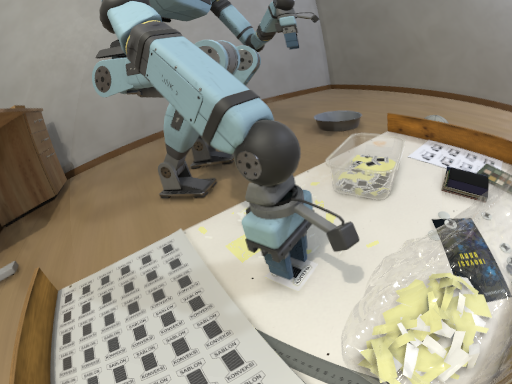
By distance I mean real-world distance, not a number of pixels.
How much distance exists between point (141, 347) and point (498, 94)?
2953 mm

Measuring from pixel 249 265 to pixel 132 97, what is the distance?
7.321ft

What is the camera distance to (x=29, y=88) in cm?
133.8

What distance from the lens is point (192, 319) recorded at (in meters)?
0.304

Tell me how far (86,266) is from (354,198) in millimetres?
811

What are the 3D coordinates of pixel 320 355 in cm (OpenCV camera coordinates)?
(7.6, 19.2, 22.6)

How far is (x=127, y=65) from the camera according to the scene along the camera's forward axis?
63.8 centimetres

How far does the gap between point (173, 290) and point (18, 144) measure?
70.90 inches

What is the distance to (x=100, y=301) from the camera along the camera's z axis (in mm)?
349

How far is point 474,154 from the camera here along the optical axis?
0.536 meters

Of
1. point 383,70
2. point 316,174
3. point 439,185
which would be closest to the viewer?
point 439,185

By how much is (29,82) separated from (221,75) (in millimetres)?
2493

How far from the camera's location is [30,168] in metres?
1.176

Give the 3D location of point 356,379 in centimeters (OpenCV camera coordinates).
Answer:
(11.0, 20.5, 18.6)

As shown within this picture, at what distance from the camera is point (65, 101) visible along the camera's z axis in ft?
5.266

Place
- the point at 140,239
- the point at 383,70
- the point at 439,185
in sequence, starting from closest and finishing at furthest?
the point at 439,185
the point at 140,239
the point at 383,70

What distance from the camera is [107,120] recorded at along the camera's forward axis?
1.903 metres

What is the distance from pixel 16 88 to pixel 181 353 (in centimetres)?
265.4

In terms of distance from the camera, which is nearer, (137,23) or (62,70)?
(137,23)

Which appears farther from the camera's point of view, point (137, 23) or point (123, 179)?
point (123, 179)

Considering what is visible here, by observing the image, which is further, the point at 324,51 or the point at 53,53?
the point at 324,51

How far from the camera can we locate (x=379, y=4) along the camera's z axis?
1904 mm

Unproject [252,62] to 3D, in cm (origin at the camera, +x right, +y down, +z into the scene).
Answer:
(-1.4, -53.5, 88.1)
